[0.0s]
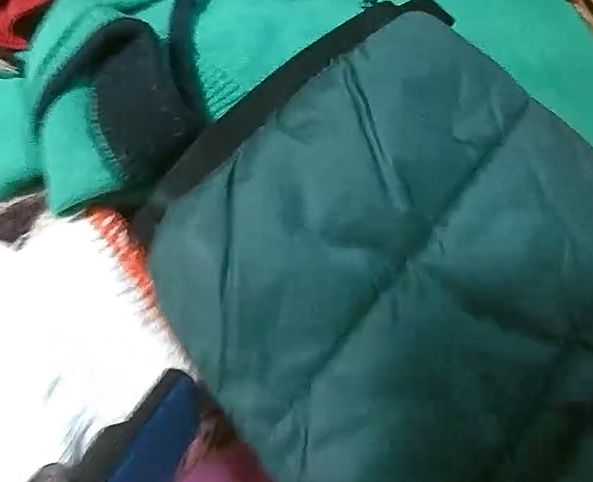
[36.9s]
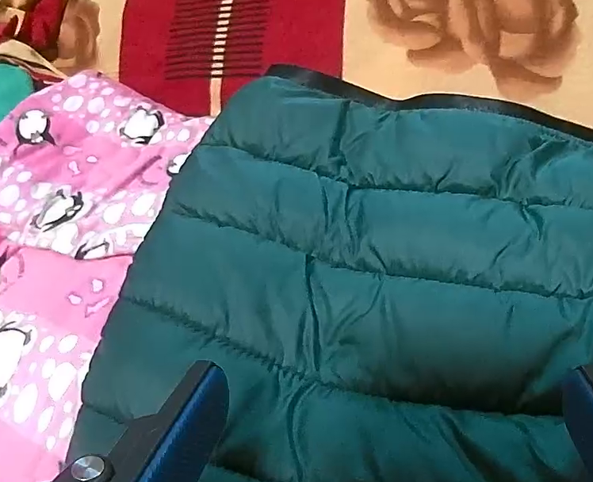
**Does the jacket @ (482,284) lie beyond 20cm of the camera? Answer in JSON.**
{"estimate": false}

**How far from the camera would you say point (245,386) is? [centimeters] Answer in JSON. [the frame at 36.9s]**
{"estimate_cm": 14.7}

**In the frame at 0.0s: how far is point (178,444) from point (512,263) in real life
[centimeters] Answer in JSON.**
{"estimate_cm": 9.3}

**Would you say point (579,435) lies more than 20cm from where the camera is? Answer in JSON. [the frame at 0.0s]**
{"estimate": false}

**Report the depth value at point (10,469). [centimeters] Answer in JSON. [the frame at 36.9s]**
{"estimate_cm": 21.3}

